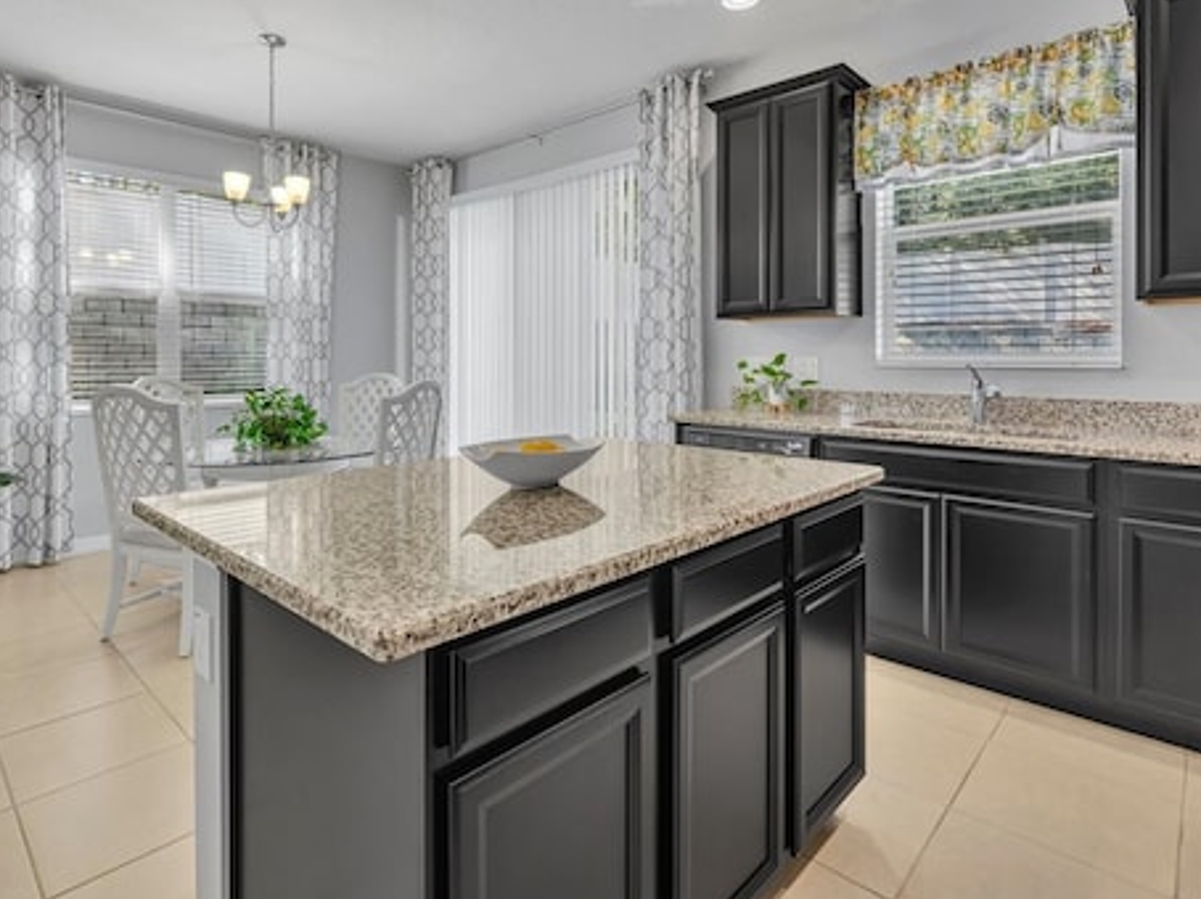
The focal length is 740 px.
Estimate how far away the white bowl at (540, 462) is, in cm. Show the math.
Opposite edges: (462, 455), (602, 445)
Physical size ≈ 30.3 cm
Apparent size = √((602 − 462)² + (455 − 445)²) = 140 px
Depth = focal length × physical size / apparent size = 740 × 30.3 / 140 = 160.2 cm
